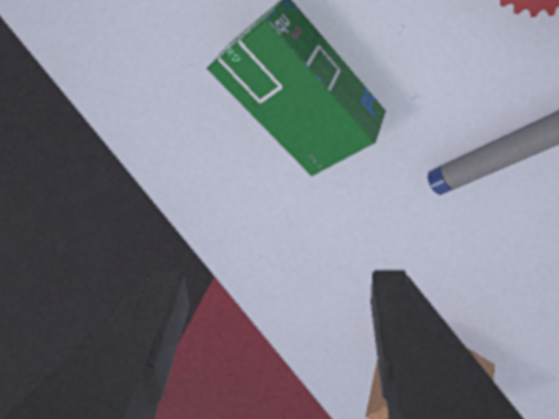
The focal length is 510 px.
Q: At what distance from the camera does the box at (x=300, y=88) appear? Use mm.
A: Roughly 225 millimeters
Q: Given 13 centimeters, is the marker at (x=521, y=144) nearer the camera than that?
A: No
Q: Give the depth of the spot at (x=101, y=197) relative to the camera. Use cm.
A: Roughly 76.1 centimeters
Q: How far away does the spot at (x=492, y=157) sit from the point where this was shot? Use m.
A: Roughly 0.234 meters
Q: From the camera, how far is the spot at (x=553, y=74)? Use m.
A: Roughly 0.209 meters
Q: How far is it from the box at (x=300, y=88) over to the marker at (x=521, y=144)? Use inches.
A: Roughly 4.1 inches
